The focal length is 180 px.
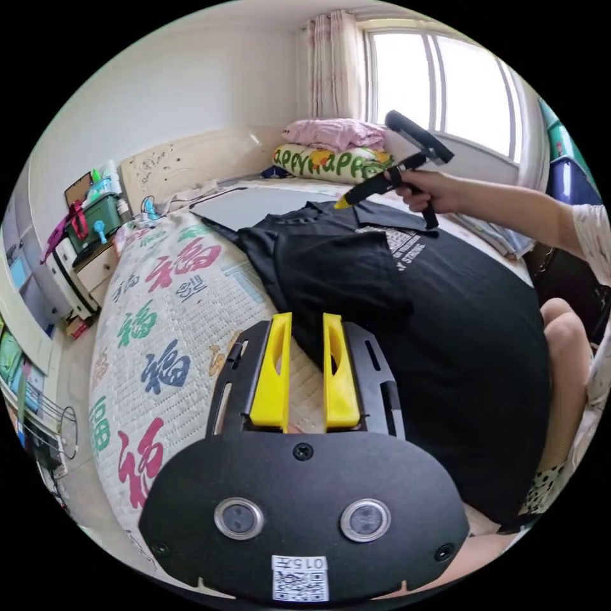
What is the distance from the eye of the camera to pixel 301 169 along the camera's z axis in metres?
1.255

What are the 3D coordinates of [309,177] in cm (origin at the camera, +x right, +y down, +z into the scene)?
(1.9, -113.9, 128.6)

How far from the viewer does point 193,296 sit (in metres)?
0.290

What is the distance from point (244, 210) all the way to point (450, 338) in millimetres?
728

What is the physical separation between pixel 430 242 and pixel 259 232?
0.416m

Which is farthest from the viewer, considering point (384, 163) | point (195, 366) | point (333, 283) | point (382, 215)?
point (384, 163)

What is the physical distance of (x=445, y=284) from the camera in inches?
10.06

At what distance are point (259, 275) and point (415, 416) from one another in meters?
0.303

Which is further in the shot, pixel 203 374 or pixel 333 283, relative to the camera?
pixel 333 283

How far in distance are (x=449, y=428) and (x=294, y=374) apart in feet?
0.576

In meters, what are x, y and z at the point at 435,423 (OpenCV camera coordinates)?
(0.125, 0.110, 0.128)

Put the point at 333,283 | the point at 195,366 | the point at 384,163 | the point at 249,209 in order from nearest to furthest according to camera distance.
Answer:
the point at 195,366
the point at 333,283
the point at 249,209
the point at 384,163

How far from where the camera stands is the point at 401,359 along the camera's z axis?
0.180 metres

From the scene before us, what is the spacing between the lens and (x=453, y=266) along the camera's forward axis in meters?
0.290

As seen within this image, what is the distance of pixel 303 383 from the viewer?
18.3 cm

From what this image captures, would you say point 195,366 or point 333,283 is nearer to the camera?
point 195,366

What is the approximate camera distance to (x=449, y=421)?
4.95 inches

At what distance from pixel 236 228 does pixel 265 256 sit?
0.719 feet

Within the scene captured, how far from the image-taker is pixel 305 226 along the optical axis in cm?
42.9

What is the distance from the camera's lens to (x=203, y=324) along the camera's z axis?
0.243m

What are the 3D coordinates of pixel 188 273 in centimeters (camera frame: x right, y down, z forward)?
(-26.7, -8.4, 34.7)

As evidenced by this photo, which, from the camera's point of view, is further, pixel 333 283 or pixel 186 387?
pixel 333 283

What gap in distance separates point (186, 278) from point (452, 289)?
0.523 m
